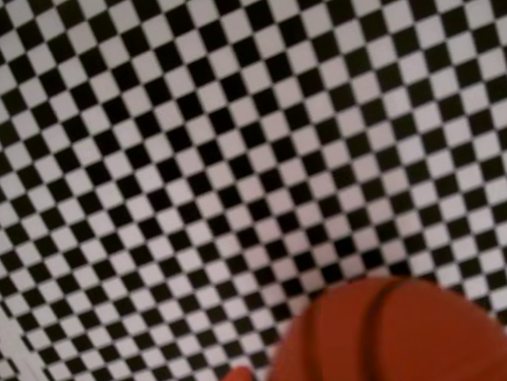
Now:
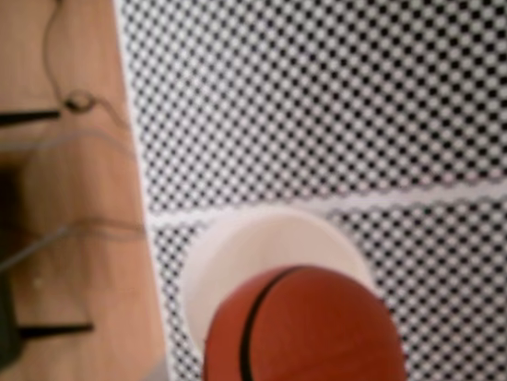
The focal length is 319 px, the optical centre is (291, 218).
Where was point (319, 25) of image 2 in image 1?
out of view
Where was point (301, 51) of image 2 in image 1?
out of view
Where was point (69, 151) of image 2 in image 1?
out of view
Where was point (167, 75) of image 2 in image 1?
out of view
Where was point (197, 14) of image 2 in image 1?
out of view
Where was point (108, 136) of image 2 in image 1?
out of view
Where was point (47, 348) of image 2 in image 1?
out of view
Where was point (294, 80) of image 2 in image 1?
out of view
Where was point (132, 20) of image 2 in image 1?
out of view
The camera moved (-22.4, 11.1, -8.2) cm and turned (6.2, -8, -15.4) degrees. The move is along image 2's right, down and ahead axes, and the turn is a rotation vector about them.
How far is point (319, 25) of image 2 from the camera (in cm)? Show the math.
In image 1: out of view, so can't triangulate
Estimated depth ≈ 22.2 cm
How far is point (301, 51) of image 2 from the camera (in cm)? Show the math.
In image 1: out of view, so can't triangulate
Estimated depth ≈ 22.7 cm
